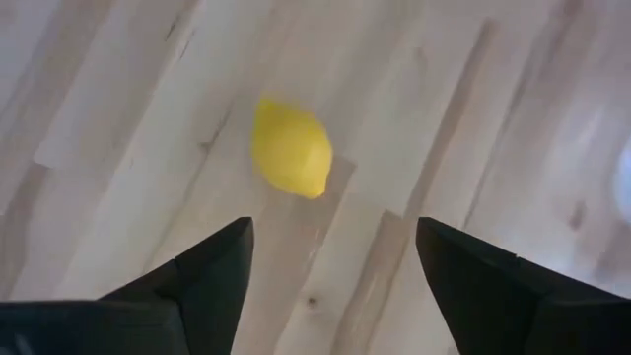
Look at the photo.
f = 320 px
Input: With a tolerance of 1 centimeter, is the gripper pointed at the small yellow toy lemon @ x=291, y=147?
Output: Nope
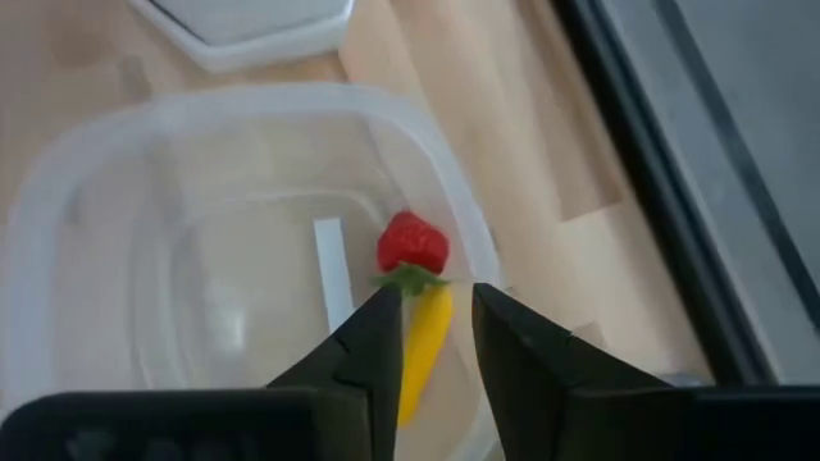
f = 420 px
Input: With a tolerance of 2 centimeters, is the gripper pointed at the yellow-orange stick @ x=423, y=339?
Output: Nope
